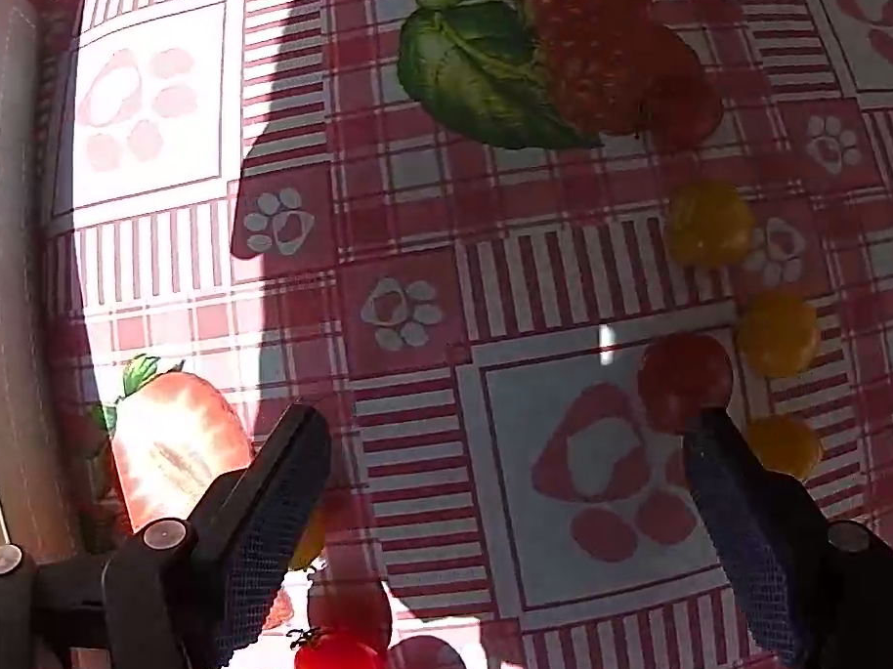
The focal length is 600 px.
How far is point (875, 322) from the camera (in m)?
0.145
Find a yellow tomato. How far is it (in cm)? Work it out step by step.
Pixel: (711, 221)
Edges: (705, 266), (716, 180)
Size in pixels = sqrt((716 - 705)**2 + (266 - 180)**2) = 87 px
Physical size ~ 2.1 cm
Depth = focal length * physical size / size in pixels = 600 * 2.1 / 87 = 14.5 cm
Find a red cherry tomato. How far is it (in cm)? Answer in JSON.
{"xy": [337, 666], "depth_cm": 11.2}
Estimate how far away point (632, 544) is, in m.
0.133
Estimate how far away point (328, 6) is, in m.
0.164
